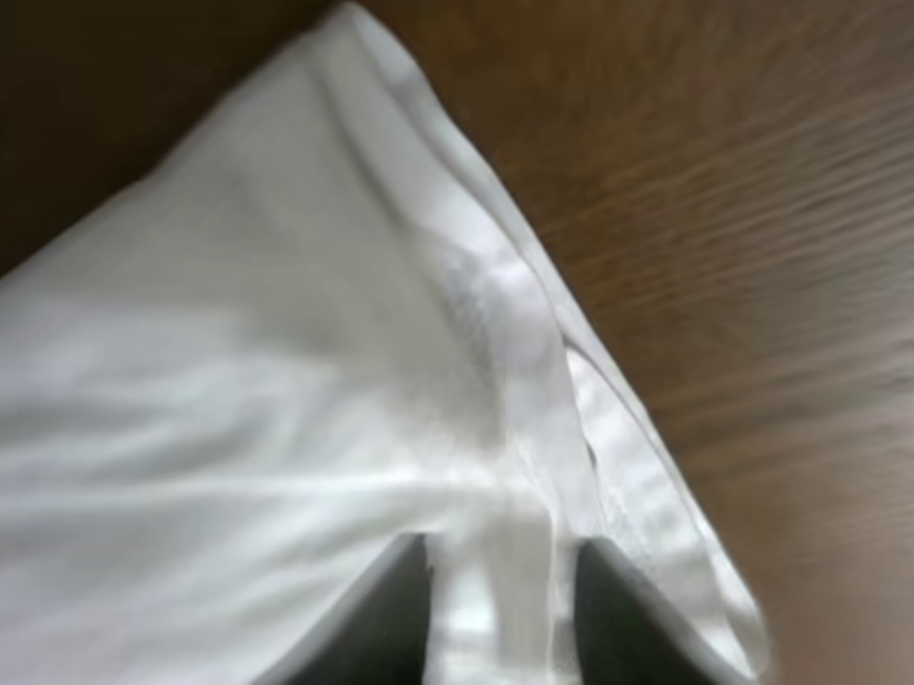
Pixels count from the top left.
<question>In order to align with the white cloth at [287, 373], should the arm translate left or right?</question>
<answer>left</answer>
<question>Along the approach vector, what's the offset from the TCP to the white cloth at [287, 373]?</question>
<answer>0.052 meters</answer>
